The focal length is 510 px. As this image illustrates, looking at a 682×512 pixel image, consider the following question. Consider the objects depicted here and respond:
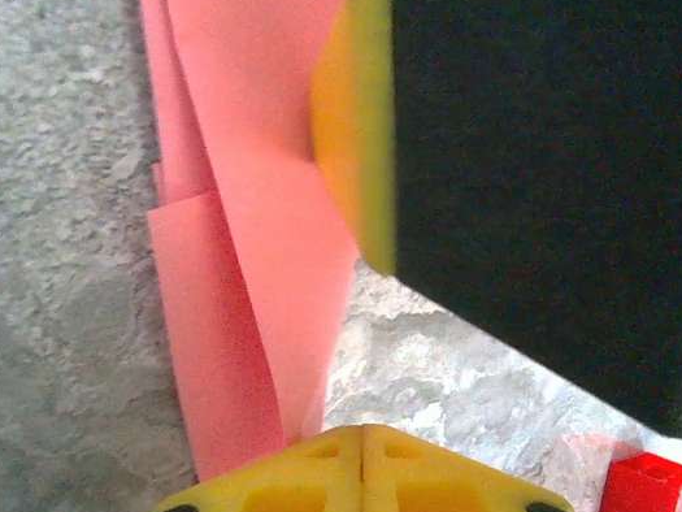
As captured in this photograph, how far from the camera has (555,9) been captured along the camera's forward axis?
1.72 inches

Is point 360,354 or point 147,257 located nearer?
point 147,257

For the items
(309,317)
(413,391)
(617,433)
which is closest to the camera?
(309,317)

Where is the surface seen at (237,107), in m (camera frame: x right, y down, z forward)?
(-0.017, -0.024, 0.084)

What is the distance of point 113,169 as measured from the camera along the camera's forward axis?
0.08m

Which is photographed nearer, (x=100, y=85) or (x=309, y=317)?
(x=100, y=85)

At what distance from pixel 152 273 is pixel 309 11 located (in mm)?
53

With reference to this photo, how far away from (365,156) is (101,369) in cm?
5.3

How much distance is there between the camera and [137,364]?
0.08 metres

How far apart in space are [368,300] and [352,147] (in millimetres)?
60

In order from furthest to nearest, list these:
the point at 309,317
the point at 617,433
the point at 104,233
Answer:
the point at 617,433, the point at 309,317, the point at 104,233

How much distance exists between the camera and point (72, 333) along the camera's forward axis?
0.245 feet

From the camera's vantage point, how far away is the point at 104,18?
0.07 metres

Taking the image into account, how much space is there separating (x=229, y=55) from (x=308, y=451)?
0.210 ft

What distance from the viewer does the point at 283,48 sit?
3.47 inches

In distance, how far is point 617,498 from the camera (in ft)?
0.81

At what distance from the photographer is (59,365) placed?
0.243 feet

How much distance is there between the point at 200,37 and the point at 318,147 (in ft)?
0.08

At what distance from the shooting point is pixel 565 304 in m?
0.05

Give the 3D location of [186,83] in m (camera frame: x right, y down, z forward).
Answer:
(-0.024, -0.027, 0.079)

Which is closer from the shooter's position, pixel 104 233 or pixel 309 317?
pixel 104 233

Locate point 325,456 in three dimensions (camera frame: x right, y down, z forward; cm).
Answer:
(-0.2, 3.1, 7.8)

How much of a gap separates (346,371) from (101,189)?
0.211ft
